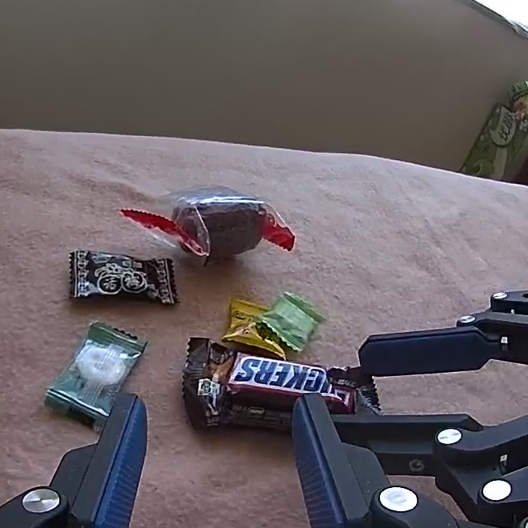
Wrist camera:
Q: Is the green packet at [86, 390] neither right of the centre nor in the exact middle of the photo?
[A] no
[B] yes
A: [B]
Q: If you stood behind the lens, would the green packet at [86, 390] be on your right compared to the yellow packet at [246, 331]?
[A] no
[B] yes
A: [A]
